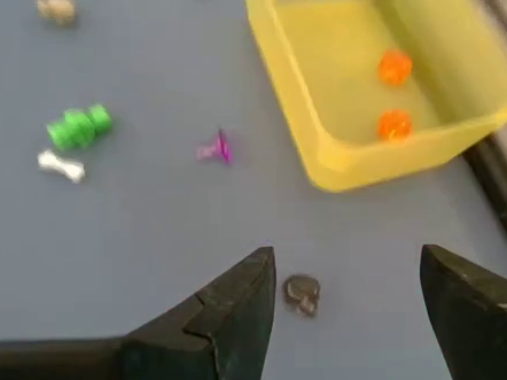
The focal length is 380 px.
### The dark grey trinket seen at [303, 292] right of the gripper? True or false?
false

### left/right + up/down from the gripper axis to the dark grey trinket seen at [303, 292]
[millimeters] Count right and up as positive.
[-15, -63]

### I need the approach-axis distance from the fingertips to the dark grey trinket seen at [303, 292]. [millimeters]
83

